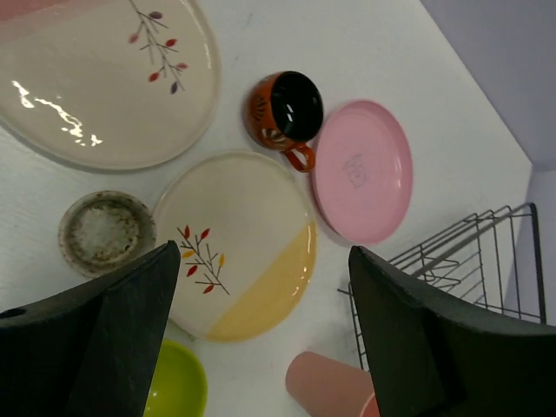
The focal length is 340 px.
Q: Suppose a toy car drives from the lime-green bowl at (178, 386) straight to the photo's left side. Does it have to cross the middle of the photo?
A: no
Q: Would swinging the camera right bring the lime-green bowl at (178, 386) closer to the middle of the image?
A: no
